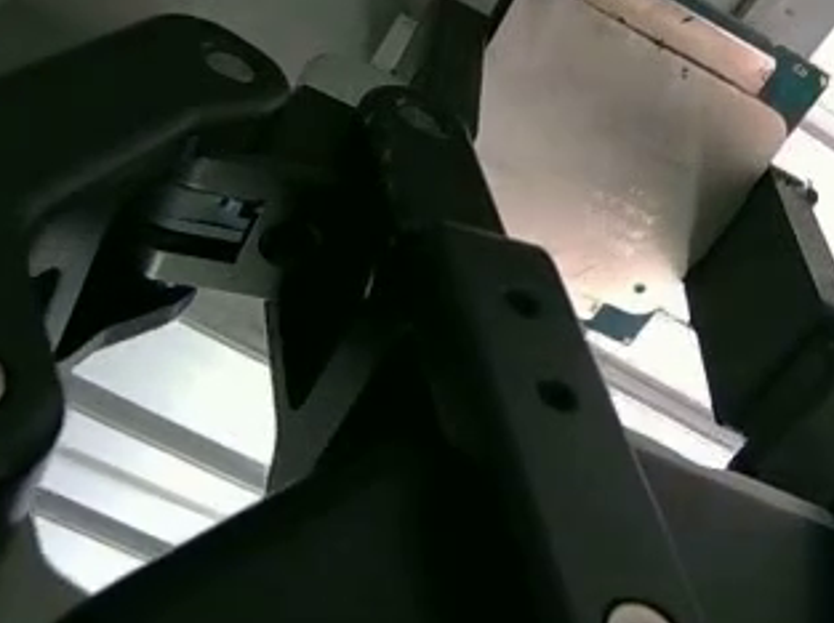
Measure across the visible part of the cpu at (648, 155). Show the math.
Physical size ≈ 4.3 cm
Edges: (484, 57), (737, 209)
Size in the image = √((737 - 484)² + (209 - 57)²) = 295 px
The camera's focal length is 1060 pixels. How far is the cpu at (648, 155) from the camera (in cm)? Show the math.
Depth = focal length × physical size / size in the image = 1060 × 4.3 / 295 = 15.5 cm
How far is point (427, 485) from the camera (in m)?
0.08
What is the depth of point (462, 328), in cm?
8.4
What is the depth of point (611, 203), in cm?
15.1
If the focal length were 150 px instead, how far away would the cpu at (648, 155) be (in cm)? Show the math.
Depth = focal length × physical size / size in the image = 150 × 4.3 / 295 = 2.2 cm
